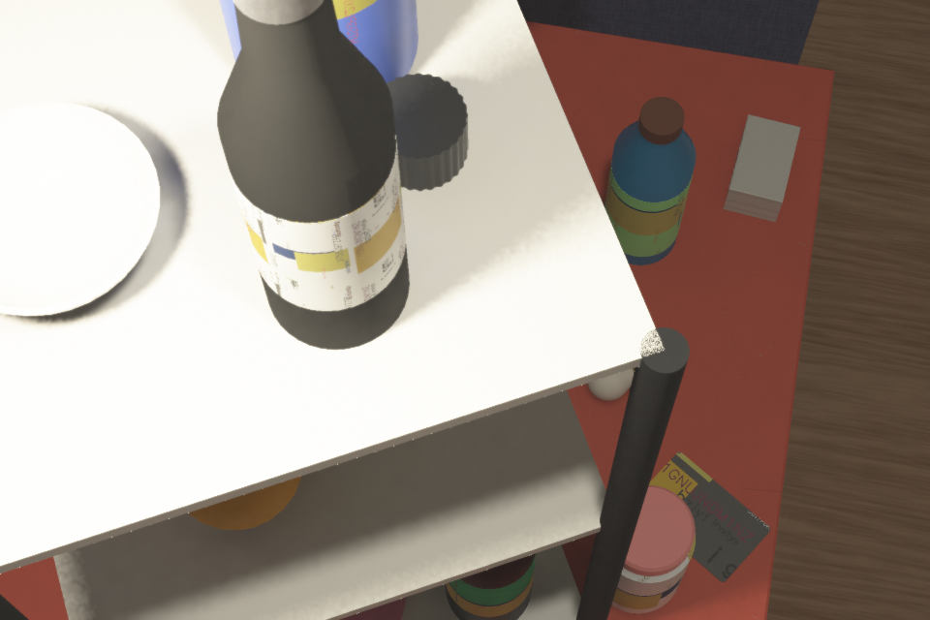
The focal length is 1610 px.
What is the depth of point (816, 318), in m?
2.116
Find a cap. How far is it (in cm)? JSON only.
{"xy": [428, 130], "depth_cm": 67.2}
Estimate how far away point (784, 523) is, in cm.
200.4
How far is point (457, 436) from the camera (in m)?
0.908
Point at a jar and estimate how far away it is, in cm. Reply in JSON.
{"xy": [656, 553], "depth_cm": 102.8}
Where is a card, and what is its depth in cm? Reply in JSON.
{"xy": [713, 517], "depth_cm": 115.1}
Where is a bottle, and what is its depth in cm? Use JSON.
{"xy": [650, 181], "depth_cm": 111.8}
